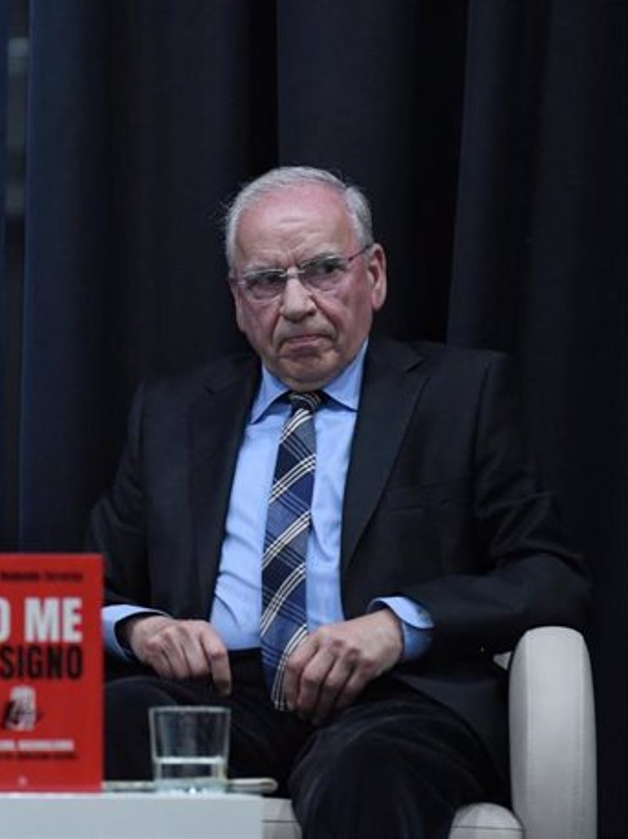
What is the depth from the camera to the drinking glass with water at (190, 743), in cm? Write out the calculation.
Edges: (189, 705), (189, 792)
Real size across the view ≈ 8.5 cm
Size in the image = 792 − 705 = 87 px
Focal length ≈ 6170 px
Depth = focal length × real size ÷ size in the image = 6170 × 8.5 ÷ 87 = 602.8 cm
